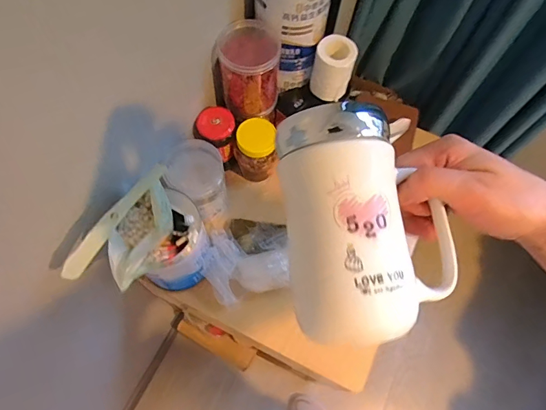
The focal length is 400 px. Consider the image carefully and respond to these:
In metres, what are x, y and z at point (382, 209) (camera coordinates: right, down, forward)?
(0.063, 0.002, 0.230)

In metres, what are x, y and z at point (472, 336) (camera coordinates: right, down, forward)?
(0.657, 0.434, 1.314)

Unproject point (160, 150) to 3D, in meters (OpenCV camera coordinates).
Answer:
(-0.174, -0.085, 0.616)

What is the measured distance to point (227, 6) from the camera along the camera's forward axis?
2.012ft

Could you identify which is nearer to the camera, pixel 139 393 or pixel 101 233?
pixel 101 233

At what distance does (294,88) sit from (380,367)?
96.3 centimetres

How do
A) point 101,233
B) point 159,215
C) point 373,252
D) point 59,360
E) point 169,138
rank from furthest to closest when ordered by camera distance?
point 59,360 → point 169,138 → point 159,215 → point 101,233 → point 373,252

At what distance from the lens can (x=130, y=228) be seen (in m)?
0.504

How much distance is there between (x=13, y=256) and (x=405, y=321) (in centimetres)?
91.8

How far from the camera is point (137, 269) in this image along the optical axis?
1.631ft

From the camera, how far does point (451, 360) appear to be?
51.41 inches

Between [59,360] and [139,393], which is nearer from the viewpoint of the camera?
[59,360]

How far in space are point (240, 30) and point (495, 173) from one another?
20.35 inches

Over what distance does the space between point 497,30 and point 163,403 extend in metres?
1.281

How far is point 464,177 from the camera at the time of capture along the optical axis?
0.786 feet

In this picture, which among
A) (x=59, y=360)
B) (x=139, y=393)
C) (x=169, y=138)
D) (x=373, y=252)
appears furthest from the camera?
(x=139, y=393)

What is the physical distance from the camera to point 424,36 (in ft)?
3.097

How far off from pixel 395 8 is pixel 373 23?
0.054 m

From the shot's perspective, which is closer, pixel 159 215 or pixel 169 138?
pixel 159 215

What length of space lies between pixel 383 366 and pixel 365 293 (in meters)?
1.212

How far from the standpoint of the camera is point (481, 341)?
1.309 m

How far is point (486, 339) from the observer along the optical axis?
4.292ft

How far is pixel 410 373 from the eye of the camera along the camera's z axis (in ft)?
4.235
